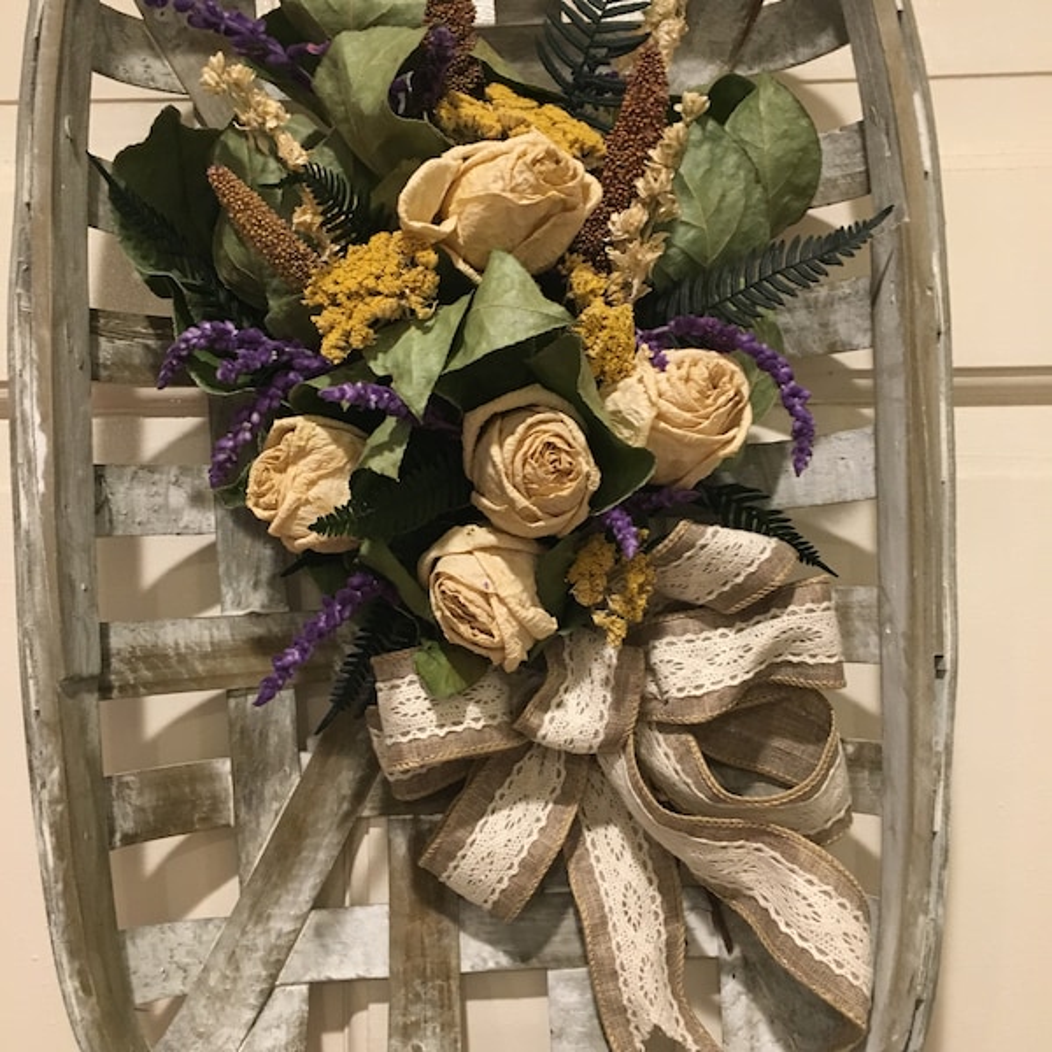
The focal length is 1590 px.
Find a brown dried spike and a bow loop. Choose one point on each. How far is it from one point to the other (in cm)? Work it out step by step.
Brown dried spike: pixel (628, 149), depth: about 52.1 cm
Bow loop: pixel (742, 653), depth: about 54.6 cm
Difference across the image: about 17.2 cm
Depth difference = 54.6 - 52.1 = 2.5 cm
Straight-line distance = sqrt(difference across the image^2 + depth difference^2) = sqrt(17.2^2 + 2.5^2) = 17.4 cm
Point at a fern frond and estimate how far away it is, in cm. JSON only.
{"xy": [767, 276], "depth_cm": 53.1}
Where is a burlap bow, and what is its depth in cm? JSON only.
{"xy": [660, 786], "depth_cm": 56.8}
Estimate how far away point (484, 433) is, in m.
0.51
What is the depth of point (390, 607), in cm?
56.2
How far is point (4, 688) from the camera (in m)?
0.63
